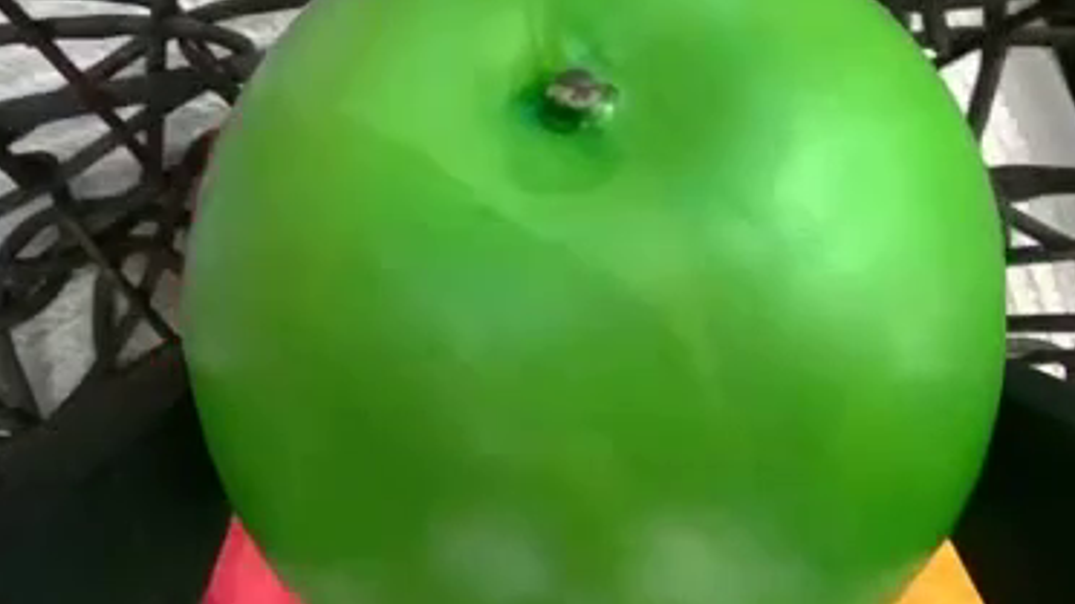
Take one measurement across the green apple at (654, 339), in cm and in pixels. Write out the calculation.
Real size ≈ 6.9 cm
Edges: (196, 390), (1003, 301)
Apparent size = sqrt((1003 - 196)^2 + (390 - 301)^2) = 812 px
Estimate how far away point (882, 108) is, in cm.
7.4
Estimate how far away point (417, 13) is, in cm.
7.6
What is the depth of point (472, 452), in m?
0.07
